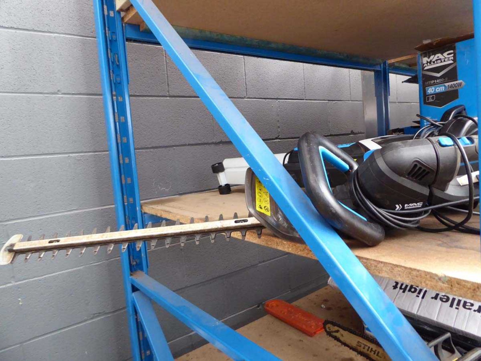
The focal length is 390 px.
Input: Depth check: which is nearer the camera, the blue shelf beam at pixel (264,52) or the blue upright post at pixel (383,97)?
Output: blue shelf beam
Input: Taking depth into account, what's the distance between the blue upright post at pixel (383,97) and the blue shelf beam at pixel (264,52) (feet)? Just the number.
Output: 2.1
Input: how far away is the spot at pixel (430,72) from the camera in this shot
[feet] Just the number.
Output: 3.7
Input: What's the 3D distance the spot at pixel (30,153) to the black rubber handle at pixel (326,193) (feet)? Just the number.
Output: 3.3
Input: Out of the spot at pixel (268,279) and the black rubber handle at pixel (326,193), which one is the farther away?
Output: spot at pixel (268,279)
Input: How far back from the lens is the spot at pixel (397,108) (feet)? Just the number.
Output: 7.5
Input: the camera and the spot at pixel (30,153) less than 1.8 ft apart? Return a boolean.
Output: false
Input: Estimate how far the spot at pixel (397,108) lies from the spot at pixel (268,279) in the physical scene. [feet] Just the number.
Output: 4.2
